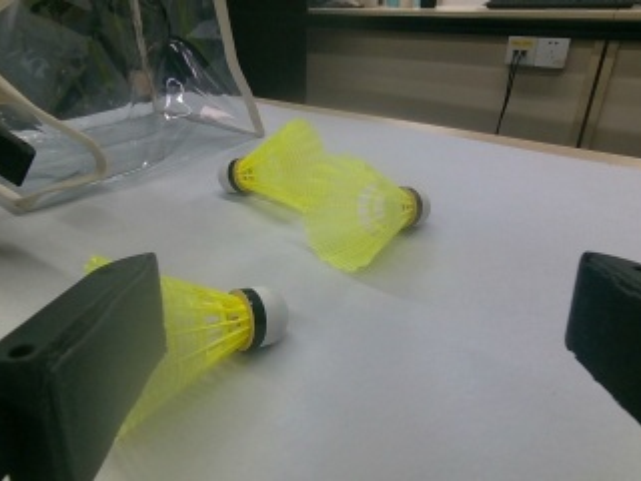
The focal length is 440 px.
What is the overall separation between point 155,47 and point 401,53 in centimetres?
131.0

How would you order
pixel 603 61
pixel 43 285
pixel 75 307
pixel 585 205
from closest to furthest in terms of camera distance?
pixel 75 307
pixel 43 285
pixel 585 205
pixel 603 61

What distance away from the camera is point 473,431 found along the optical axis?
156 mm

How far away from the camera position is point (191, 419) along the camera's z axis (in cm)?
16.5

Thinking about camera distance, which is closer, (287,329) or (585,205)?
(287,329)

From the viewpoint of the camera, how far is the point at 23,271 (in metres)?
0.26

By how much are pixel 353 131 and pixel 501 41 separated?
3.590 ft

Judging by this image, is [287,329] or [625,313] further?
[287,329]

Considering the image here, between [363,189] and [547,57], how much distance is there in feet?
4.25

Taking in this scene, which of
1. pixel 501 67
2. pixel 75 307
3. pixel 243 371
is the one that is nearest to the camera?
pixel 75 307

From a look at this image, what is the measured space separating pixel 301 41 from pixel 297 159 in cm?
118.4

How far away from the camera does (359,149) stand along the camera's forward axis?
0.43 metres

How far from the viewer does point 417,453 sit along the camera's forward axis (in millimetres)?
149

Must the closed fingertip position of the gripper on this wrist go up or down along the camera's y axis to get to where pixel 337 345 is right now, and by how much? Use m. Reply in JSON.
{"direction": "down", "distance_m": 0.041}

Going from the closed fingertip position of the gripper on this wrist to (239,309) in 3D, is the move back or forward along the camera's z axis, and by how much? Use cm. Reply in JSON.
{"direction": "forward", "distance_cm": 6.7}

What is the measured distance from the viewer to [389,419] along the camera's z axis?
0.16 meters

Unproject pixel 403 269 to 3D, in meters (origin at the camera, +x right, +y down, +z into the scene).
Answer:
(0.047, 0.016, 0.247)

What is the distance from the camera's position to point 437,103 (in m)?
1.52

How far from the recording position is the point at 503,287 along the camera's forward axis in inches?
9.02

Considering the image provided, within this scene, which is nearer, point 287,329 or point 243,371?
point 243,371

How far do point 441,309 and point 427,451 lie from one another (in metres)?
0.08

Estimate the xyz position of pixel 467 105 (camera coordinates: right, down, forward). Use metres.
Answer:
(0.498, -0.457, 1.459)

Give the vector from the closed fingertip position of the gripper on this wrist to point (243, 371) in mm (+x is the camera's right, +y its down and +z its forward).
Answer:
(-43, 49, 72)

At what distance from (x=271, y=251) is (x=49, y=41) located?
9.62 inches

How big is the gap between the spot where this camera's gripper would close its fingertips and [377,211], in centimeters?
14.9

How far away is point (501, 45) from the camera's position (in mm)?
1319

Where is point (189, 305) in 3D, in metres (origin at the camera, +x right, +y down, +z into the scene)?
(-0.049, 0.024, 0.163)
